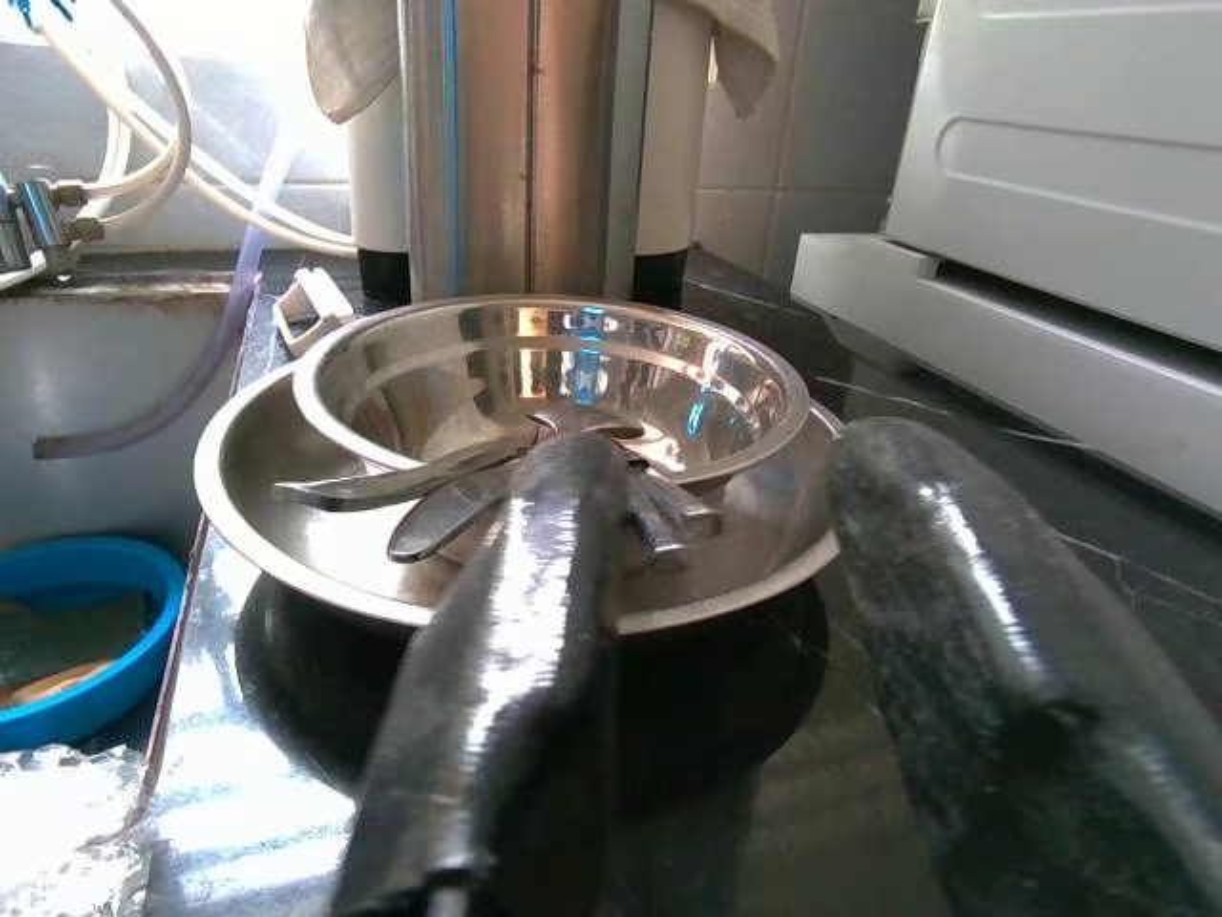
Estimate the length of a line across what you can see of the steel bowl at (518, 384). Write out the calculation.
Actual size: about 13.7 cm
Endpoints: (299, 372), (806, 401)
Size in the image = sqrt((806 - 299)^2 + (401 - 372)^2) = 508 px
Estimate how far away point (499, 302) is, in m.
0.249
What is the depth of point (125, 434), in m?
0.484
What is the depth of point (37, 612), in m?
0.473
